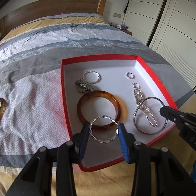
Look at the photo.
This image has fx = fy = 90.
From the lens, the spot at pixel 122,115 is about 16.1 cm away.
Of the spot at pixel 95,93 and the spot at pixel 121,169, nearest the camera position is the spot at pixel 121,169.
Comparing the spot at pixel 83,35 and the spot at pixel 178,82, the smaller distance from the camera belongs to the spot at pixel 178,82.
From the viewpoint of this photo, the spot at pixel 65,47 is 30.0 cm away.
The camera is separated from the spot at pixel 139,33 by 115.9 cm.
The spot at pixel 95,93 and the spot at pixel 121,169 sit about 13.9 cm from each other.
